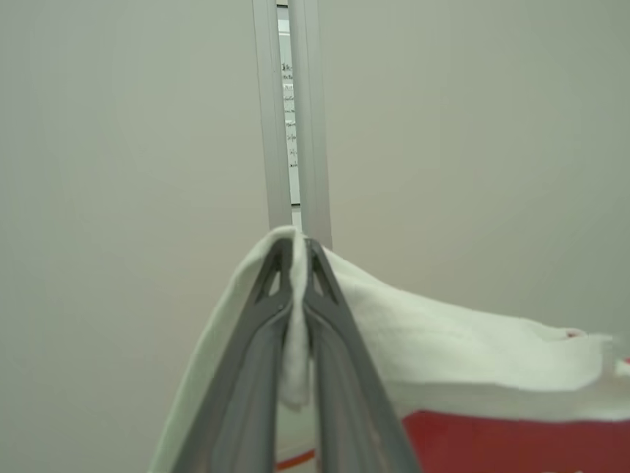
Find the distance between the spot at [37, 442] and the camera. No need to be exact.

About 0.35 metres.

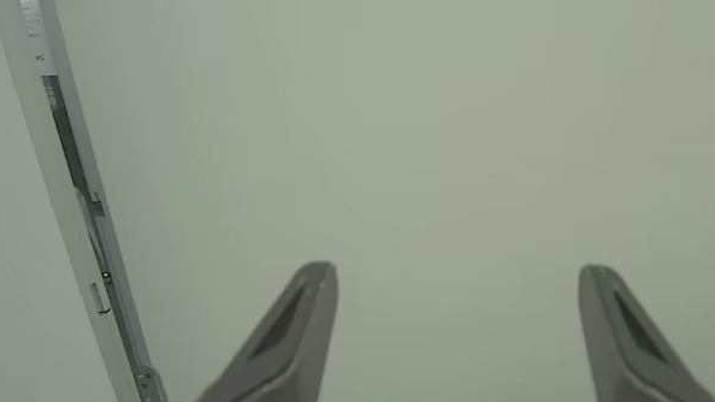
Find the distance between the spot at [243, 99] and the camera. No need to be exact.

About 0.72 metres.

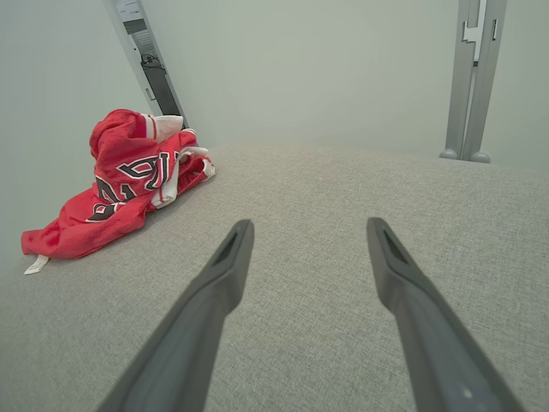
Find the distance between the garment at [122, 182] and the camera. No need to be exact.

About 0.36 metres.

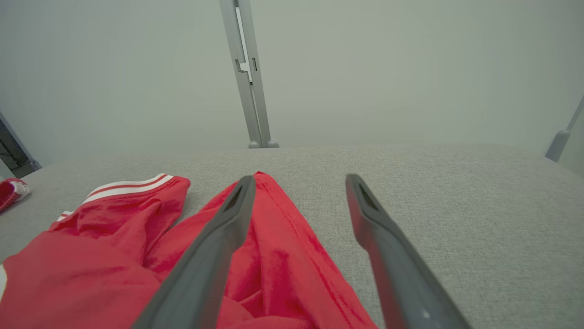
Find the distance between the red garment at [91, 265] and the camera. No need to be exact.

About 0.17 metres.

